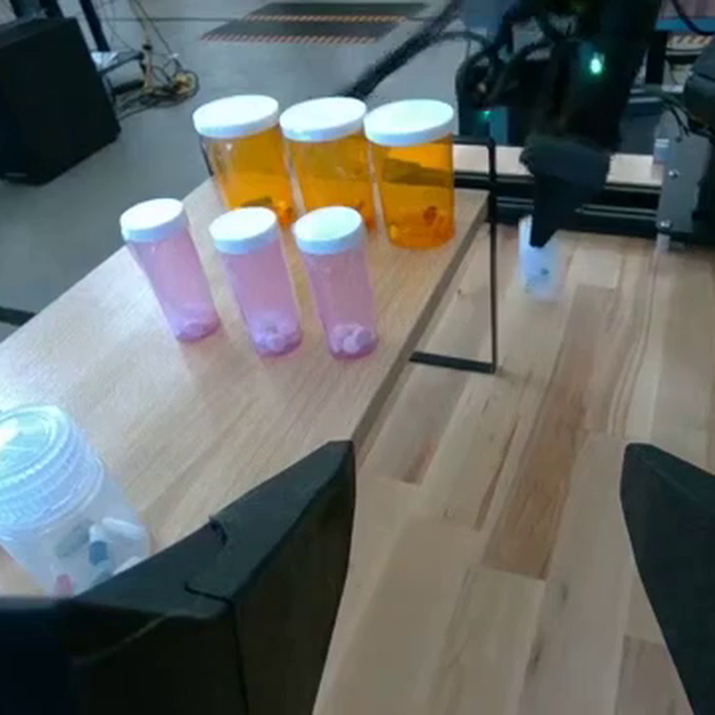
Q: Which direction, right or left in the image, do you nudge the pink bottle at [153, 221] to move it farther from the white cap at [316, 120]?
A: Left.
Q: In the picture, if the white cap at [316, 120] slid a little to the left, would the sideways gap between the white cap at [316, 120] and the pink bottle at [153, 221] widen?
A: No.
